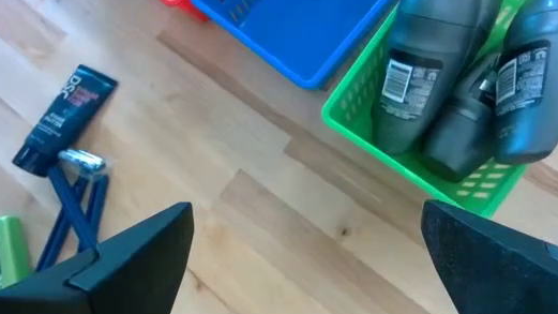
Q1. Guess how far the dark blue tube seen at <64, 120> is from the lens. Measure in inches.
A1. 11.7 inches

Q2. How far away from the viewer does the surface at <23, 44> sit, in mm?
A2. 338 millimetres

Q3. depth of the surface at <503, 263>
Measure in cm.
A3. 7.3 centimetres

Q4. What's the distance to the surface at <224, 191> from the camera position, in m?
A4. 0.278 metres

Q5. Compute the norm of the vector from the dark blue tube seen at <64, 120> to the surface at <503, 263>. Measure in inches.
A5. 12.8 inches

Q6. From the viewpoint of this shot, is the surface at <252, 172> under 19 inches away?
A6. yes

